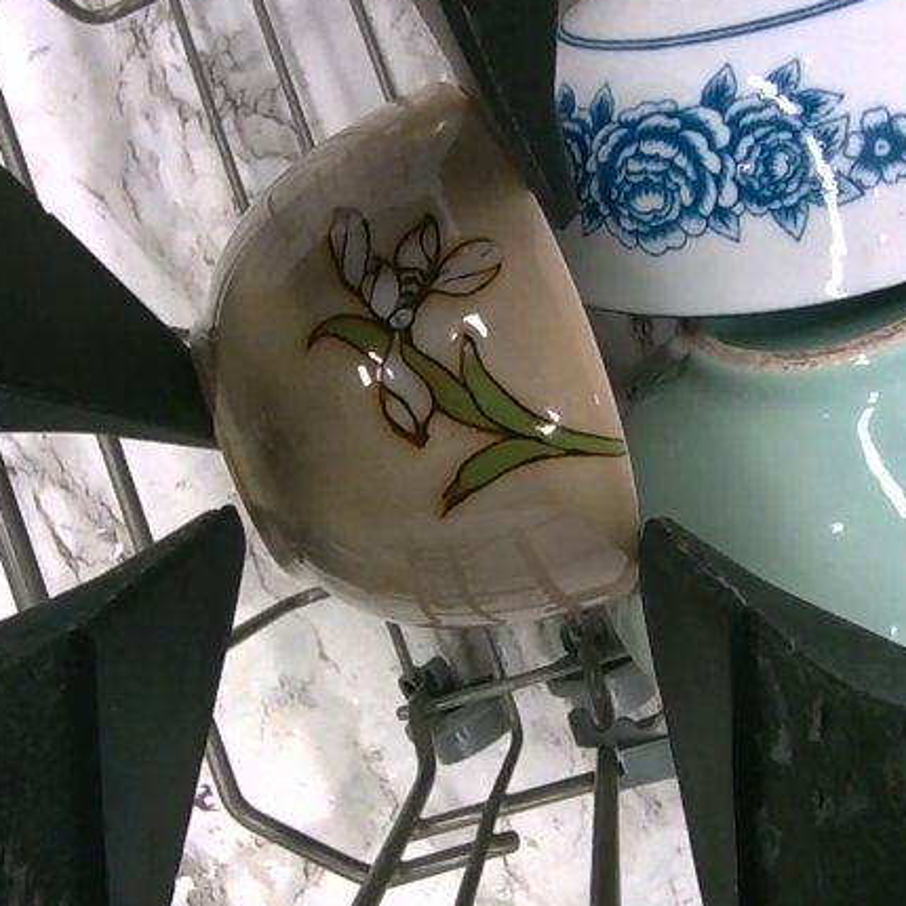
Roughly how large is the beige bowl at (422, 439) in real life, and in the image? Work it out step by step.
Real span ~ 9.2 cm
Edge pixels: (312, 155), (499, 623)
Apparent span = sqrt((499 - 312)**2 + (623 - 155)**2) = 504 px
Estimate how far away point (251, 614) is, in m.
0.293
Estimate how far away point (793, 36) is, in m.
0.134
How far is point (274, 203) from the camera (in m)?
0.151
